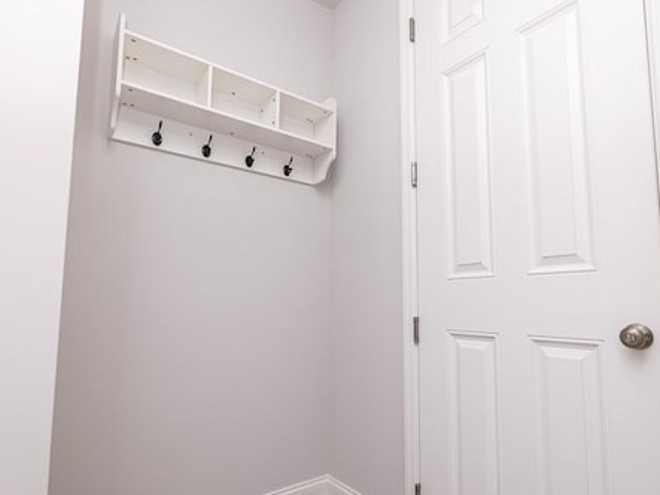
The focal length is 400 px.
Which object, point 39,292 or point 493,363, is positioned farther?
point 493,363

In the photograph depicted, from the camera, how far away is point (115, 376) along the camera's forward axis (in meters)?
1.44

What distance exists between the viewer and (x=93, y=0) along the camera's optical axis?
1546 mm

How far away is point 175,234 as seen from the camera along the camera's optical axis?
162 centimetres

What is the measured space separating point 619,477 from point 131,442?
1525 millimetres

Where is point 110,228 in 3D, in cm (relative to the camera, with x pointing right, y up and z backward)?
(-80, 6, -149)

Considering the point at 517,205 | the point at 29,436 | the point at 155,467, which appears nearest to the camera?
the point at 29,436

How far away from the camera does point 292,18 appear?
82.3 inches

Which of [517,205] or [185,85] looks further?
[185,85]

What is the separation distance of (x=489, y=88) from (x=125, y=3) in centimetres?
142

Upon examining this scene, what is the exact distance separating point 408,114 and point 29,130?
4.16 ft

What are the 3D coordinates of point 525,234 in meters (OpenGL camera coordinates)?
(0.60, 0.04, -1.22)

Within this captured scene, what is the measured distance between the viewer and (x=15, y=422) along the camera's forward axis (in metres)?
0.89

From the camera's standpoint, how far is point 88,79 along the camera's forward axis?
150 cm

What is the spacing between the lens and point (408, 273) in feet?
5.17

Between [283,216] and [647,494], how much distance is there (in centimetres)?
158

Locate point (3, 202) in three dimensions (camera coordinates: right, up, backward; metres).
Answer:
(-0.74, 0.10, -0.93)

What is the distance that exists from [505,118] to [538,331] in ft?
2.24

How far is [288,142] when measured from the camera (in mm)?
1858

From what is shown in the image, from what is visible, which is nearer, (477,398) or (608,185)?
(608,185)

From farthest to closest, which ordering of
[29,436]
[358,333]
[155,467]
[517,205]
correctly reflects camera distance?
[358,333]
[155,467]
[517,205]
[29,436]

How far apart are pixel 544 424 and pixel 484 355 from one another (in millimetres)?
253

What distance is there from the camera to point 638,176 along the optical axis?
998 millimetres
